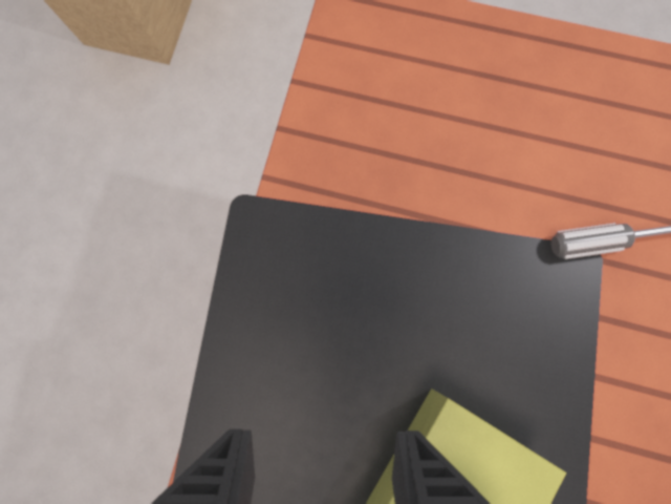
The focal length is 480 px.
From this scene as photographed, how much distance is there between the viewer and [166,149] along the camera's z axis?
132.2cm

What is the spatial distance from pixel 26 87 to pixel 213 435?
1364mm

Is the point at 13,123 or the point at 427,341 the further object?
the point at 13,123

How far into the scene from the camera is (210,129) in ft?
4.36

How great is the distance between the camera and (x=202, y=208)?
4.229 feet

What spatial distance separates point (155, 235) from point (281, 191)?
91.7 centimetres

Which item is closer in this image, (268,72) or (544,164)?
(544,164)

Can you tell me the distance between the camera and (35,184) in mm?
1315

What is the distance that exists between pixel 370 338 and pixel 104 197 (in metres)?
1.11

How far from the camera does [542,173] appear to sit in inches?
18.16

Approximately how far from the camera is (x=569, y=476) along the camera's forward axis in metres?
0.41

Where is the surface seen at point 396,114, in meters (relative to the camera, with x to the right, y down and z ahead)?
(0.060, -0.135, 0.476)

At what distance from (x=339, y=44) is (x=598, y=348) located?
38.0cm

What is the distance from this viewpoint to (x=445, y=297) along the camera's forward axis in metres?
0.44

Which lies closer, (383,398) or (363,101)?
(383,398)

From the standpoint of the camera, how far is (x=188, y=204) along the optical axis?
1292 mm

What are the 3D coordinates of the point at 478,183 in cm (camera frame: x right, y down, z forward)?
(13.7, -6.6, 46.1)
